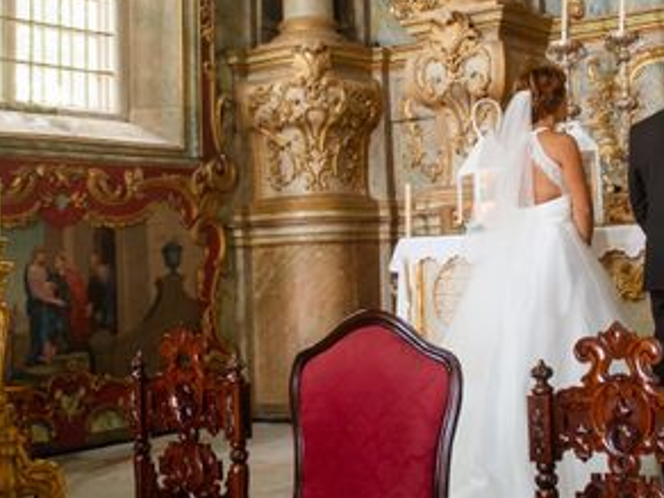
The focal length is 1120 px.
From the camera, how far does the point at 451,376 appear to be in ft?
9.09

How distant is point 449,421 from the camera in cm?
274

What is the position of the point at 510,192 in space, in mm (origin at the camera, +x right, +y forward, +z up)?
(718, 4468, 227)

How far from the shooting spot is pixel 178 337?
3480 millimetres

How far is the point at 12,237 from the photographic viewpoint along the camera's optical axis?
6.65 meters

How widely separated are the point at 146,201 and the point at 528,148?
3.55 metres

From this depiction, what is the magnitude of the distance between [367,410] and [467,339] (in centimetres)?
159

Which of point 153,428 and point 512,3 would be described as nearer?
point 153,428

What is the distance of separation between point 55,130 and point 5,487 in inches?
115

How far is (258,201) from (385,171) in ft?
3.01

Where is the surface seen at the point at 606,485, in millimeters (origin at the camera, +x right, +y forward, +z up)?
(630, 2585, -541)

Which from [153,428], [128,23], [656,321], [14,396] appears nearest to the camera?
[153,428]

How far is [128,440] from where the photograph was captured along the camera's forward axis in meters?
7.31

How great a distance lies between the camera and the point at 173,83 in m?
7.73

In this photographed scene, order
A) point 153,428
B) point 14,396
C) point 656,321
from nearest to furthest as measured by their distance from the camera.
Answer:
point 153,428 → point 656,321 → point 14,396

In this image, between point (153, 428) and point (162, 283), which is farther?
point (162, 283)

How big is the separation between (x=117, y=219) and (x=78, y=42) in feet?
4.54

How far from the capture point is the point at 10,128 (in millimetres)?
6869

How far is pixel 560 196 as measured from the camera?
4433 millimetres

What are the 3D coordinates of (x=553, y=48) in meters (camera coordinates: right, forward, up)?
(1.16, 5.75, 1.05)

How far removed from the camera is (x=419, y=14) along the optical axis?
728 centimetres

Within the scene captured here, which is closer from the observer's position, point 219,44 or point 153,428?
point 153,428

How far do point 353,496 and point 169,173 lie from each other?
4.91 m
